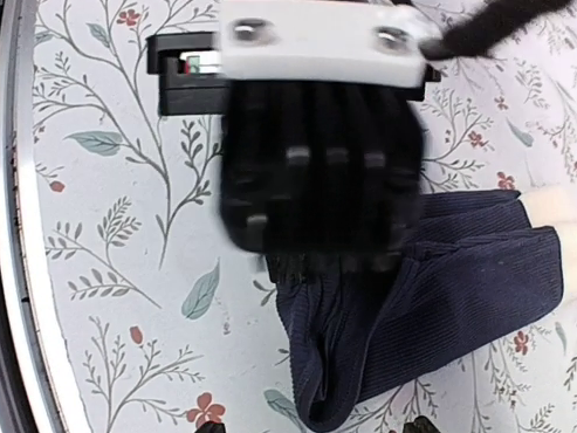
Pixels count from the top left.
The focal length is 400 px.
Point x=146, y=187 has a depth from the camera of 8 inches.
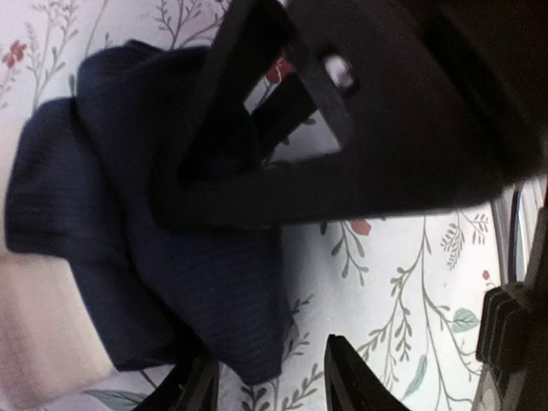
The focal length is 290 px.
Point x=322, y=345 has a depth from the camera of 4 inches.
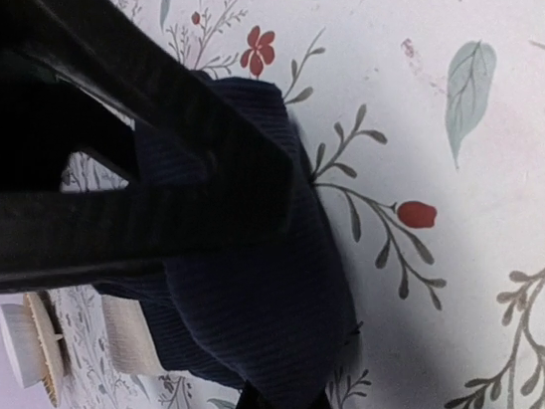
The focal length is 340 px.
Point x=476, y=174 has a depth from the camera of 3 inches.
